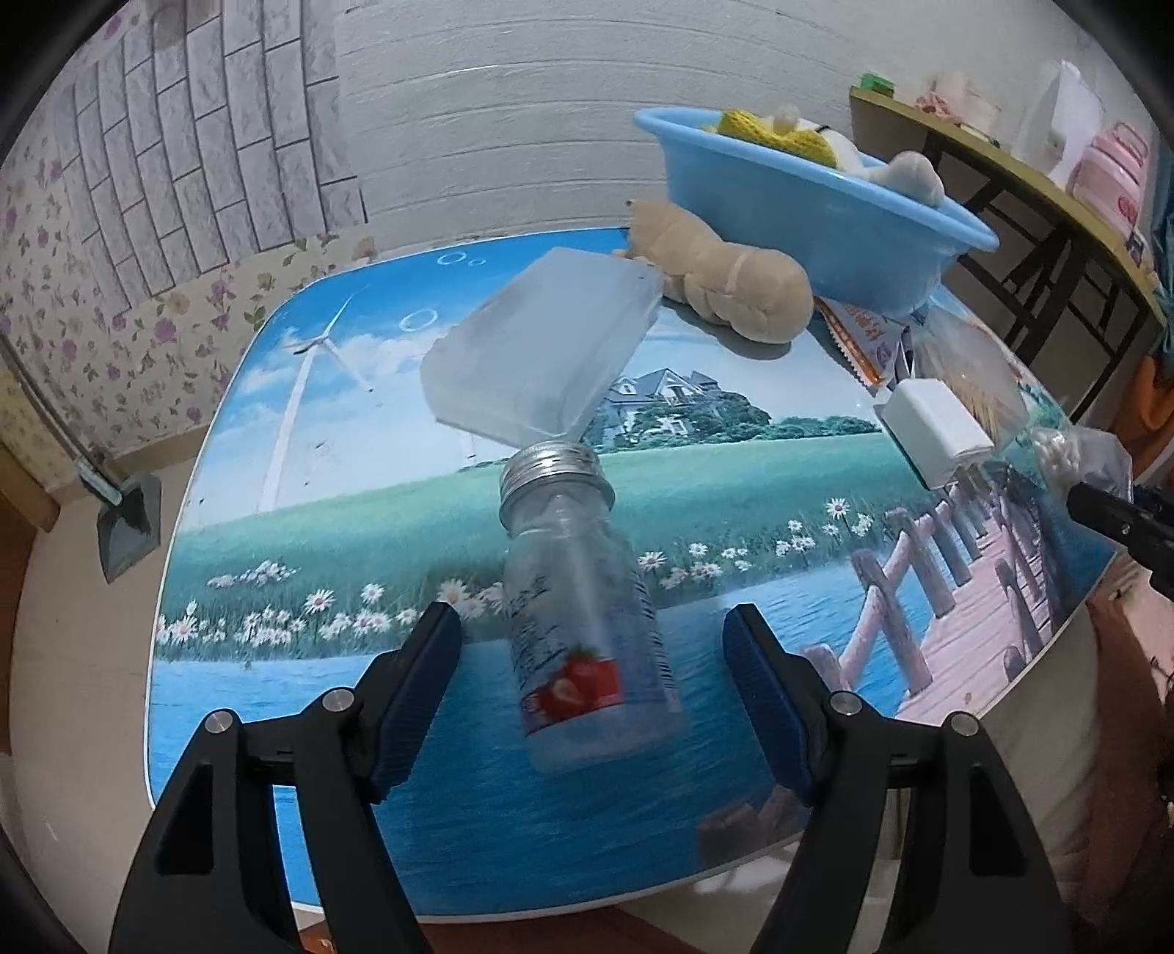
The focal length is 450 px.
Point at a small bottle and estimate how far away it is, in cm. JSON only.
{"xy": [596, 687], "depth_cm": 8.5}
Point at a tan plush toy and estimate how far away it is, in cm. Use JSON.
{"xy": [752, 289], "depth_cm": 16.8}
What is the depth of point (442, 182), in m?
0.575
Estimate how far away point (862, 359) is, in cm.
18.8
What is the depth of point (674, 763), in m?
0.100
